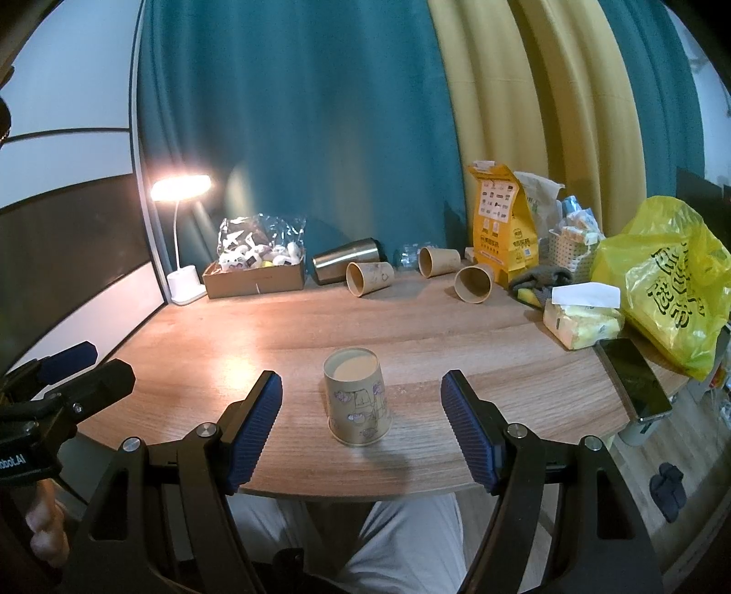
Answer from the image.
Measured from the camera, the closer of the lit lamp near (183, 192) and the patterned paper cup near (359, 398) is the patterned paper cup.
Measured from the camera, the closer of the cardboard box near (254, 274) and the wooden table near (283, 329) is the wooden table.
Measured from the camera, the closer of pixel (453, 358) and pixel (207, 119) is pixel (453, 358).
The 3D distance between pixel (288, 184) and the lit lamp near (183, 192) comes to 27 centimeters.
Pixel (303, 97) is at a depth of 54 centimeters.
